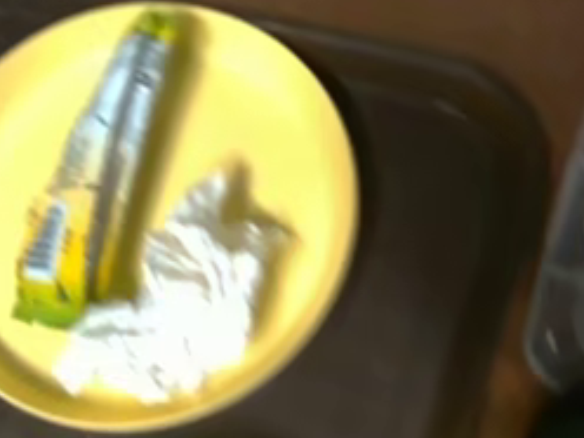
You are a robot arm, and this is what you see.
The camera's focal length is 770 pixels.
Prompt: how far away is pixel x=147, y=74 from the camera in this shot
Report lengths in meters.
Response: Approximately 0.306 m.

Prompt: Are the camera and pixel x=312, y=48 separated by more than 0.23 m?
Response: Yes.

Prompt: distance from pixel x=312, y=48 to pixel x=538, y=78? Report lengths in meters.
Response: My estimate is 0.094 m.

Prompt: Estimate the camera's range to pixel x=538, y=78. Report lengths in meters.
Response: Roughly 0.342 m.

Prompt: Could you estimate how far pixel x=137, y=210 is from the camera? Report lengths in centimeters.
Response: Its depth is about 31.4 cm.

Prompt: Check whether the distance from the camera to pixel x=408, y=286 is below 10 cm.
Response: No.

